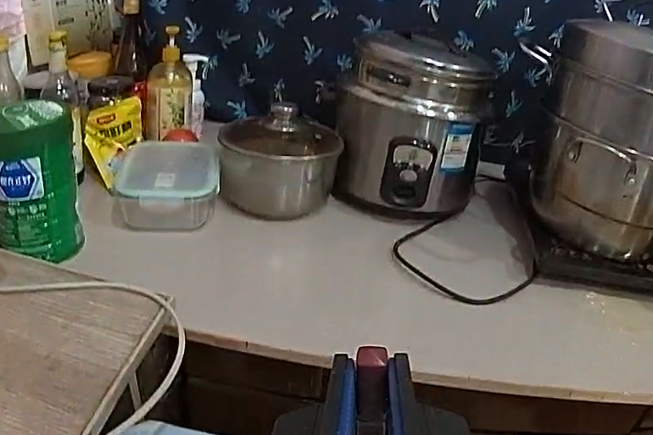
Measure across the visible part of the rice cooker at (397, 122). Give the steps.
Actual size ≈ 22.4 cm
Endpoints: (337, 107), (480, 144)
Apparent size = √((480 − 337)² + (144 − 107)²) = 148 px
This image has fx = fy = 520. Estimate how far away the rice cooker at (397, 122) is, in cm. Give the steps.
Depth = focal length × actual size ÷ apparent size = 520 × 22.4 ÷ 148 = 78.7 cm
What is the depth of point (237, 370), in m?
0.695
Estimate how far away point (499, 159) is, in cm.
105.6
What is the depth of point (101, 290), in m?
0.505
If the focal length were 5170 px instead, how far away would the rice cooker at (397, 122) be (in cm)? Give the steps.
Depth = focal length × actual size ÷ apparent size = 5170 × 22.4 ÷ 148 = 782.5 cm
